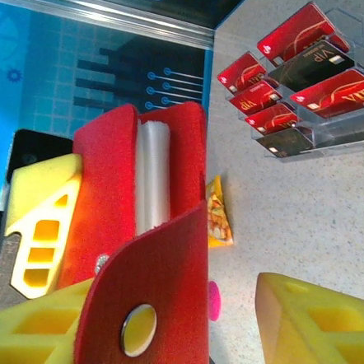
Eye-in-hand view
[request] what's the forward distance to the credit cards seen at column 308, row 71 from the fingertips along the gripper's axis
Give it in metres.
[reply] 0.259 m
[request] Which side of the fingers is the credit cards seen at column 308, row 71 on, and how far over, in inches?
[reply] Right by 4.7 in
